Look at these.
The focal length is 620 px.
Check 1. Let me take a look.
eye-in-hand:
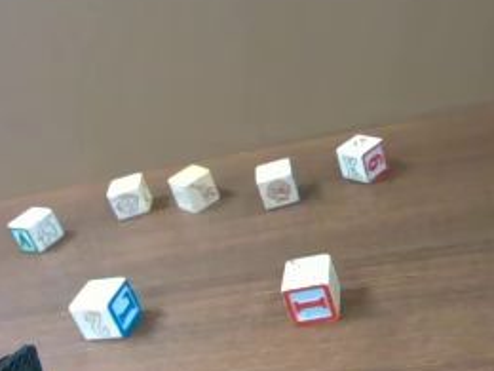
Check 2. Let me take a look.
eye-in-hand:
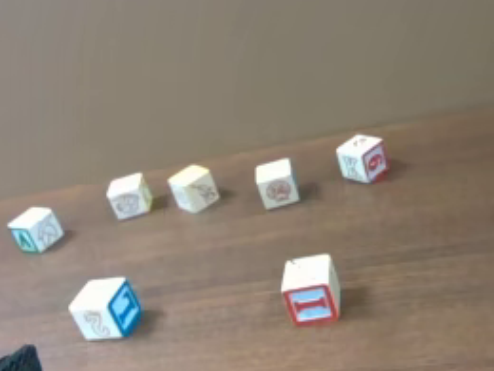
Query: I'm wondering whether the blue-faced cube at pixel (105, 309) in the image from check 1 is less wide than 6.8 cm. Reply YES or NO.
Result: YES.
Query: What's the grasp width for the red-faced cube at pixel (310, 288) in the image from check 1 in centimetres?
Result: 3.4
